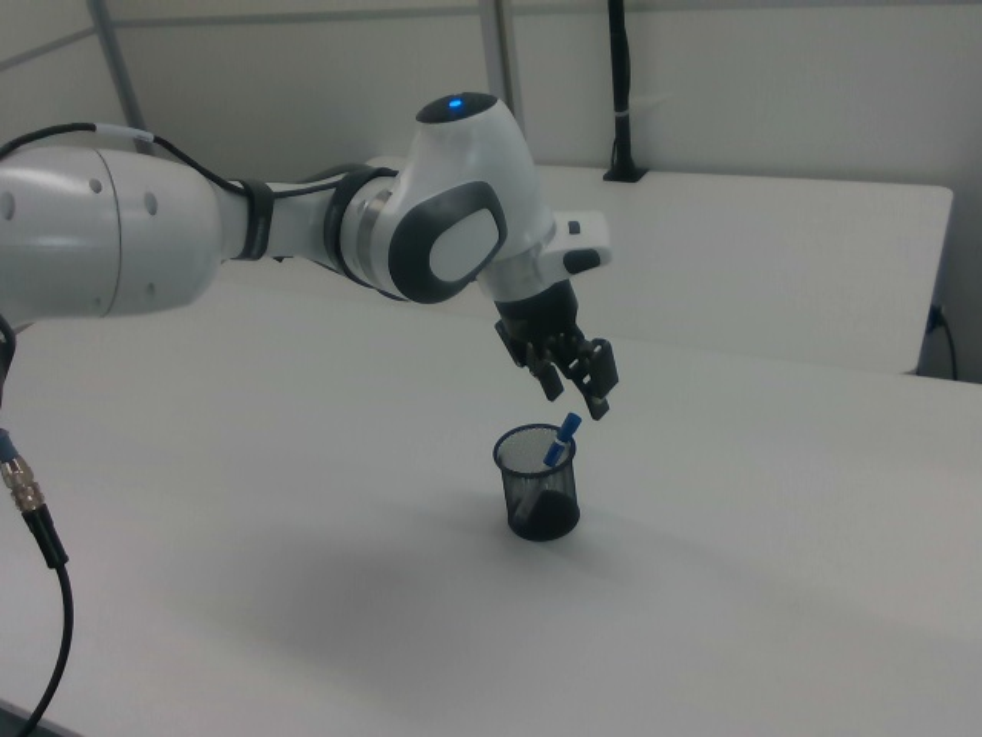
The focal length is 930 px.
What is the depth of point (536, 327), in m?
0.867
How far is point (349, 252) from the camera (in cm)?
77.3
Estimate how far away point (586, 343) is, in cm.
88.1
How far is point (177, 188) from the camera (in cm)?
59.7
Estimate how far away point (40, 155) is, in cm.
56.4
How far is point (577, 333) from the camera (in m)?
0.889
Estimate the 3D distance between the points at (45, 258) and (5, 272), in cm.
2.3
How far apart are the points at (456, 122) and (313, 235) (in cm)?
16.2
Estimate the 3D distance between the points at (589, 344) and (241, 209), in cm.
33.9
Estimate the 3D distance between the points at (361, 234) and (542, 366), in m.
0.292
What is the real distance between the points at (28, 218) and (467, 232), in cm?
32.2
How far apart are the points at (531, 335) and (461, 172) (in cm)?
19.0
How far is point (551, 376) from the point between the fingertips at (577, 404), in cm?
4.0
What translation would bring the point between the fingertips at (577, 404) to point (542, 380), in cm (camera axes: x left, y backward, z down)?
3.7, 0.0, -2.6
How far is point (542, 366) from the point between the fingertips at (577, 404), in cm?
5.5
